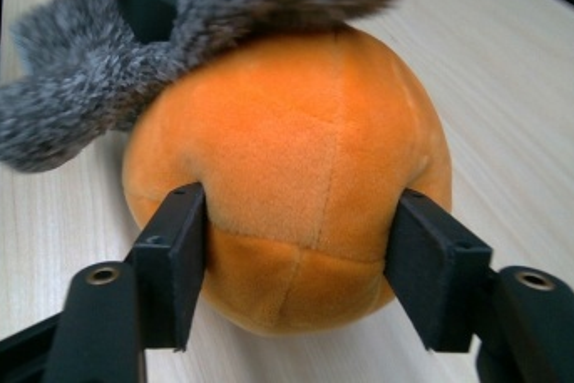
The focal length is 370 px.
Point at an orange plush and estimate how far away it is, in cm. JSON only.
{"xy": [298, 124], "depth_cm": 8.1}
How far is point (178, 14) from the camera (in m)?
0.103
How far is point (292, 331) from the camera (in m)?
0.094
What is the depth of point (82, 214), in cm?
21.0
